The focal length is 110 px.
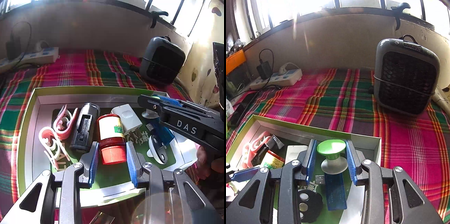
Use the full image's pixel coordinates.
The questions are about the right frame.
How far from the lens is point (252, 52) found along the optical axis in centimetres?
33.6

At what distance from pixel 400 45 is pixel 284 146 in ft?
0.786

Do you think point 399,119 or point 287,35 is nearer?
point 399,119

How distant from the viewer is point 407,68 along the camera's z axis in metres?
0.124

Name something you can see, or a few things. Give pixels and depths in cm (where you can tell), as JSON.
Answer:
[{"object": "cloth", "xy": [348, 106], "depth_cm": 21.0}, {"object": "orange container", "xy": [229, 64]}, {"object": "grey fan heater", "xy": [406, 75], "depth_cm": 13.0}, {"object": "white power strip", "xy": [277, 79], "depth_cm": 30.1}, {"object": "green-topped knob", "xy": [331, 146], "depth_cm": 11.0}, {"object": "USB stick", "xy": [336, 191], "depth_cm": 9.3}]

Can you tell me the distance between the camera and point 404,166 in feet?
0.381

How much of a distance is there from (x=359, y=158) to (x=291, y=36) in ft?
1.360

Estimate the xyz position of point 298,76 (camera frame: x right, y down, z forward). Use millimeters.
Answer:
(-129, -120, 323)

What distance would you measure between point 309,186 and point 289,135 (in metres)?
0.093

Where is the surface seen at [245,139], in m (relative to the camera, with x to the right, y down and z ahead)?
(-0.187, 0.055, 0.150)

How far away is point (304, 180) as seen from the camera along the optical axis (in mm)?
61

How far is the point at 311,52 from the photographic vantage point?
32.1 centimetres

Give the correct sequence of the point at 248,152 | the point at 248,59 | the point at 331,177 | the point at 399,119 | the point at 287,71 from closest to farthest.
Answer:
the point at 331,177, the point at 248,152, the point at 399,119, the point at 287,71, the point at 248,59

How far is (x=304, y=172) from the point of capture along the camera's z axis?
0.069 metres

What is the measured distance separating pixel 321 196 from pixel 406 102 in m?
0.189

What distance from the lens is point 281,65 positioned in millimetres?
370

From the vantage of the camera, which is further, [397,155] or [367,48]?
[367,48]

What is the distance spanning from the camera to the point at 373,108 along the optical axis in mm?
204
